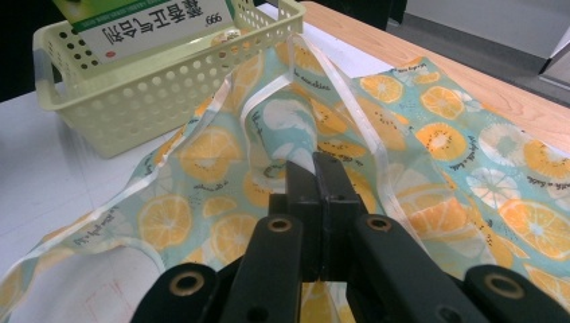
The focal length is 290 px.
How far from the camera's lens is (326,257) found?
81 mm

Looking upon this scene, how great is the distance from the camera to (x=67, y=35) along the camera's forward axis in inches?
15.52

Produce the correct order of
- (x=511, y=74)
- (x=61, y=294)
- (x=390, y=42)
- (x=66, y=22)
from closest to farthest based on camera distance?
(x=61, y=294) < (x=66, y=22) < (x=390, y=42) < (x=511, y=74)

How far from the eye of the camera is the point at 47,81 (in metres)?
0.294

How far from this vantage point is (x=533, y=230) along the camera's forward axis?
0.224 meters

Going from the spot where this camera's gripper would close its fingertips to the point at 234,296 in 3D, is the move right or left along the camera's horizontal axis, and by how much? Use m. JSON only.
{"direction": "left", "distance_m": 0.017}

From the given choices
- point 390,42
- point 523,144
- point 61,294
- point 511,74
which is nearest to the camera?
point 61,294

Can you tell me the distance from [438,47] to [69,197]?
1710mm

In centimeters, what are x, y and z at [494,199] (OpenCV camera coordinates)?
(17.6, 3.2, 24.3)

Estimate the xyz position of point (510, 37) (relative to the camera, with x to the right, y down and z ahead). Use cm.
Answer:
(101.1, -55.6, 129.9)

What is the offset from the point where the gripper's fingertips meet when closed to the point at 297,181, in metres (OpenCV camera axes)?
(-0.005, 0.000, -0.019)

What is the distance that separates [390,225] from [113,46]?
0.488 m

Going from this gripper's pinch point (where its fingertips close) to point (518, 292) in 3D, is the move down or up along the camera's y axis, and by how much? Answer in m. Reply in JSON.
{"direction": "down", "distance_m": 0.018}

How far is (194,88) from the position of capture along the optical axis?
325 millimetres

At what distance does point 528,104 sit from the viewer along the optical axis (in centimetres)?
34.7

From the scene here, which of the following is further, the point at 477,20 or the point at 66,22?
the point at 477,20

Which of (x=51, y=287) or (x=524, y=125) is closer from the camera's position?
(x=51, y=287)

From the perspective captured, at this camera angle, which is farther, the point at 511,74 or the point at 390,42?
the point at 511,74

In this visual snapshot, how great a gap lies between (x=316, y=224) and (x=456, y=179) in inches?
9.06

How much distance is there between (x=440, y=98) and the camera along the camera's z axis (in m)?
0.324

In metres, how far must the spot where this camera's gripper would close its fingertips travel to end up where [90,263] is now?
0.236

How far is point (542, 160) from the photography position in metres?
0.255

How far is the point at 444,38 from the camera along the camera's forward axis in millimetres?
1531

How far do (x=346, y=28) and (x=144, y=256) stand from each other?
0.461 meters

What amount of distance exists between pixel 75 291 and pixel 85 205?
88 millimetres

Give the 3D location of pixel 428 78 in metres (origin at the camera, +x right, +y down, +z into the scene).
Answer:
(0.172, -0.099, 0.348)

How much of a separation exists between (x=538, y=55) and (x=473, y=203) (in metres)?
1.463
